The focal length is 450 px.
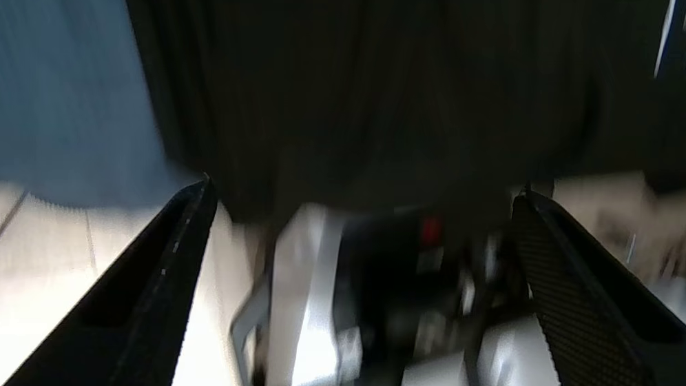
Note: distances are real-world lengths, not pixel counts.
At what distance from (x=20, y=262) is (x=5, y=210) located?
0.087m

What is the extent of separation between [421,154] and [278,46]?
4.54 inches

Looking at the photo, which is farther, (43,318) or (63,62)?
(43,318)

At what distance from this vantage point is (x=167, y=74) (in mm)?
235

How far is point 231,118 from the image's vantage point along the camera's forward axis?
25.9 centimetres

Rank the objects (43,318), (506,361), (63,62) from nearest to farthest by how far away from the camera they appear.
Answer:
1. (63,62)
2. (506,361)
3. (43,318)

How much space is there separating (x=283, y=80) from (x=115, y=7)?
90mm

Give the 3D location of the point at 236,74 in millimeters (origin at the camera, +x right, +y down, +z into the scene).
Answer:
(-58, -65, 246)

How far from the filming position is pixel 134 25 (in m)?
0.220

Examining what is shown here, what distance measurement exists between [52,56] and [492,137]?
26.3 cm

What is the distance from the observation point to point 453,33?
27.2 centimetres

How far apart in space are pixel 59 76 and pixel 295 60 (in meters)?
0.121

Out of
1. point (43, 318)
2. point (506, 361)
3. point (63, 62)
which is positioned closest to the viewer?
point (63, 62)

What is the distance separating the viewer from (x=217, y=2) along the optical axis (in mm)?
230

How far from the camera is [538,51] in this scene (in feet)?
0.961

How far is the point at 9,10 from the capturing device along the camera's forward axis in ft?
0.670

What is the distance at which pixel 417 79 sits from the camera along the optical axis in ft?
0.913

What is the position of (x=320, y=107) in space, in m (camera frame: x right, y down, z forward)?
(-0.014, -0.051, 0.271)

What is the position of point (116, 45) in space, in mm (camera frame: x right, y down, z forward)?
(-112, -73, 221)

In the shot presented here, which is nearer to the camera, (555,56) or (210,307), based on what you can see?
(555,56)

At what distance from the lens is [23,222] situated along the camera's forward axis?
2.289 ft

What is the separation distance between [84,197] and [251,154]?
0.108m

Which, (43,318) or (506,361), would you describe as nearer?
(506,361)
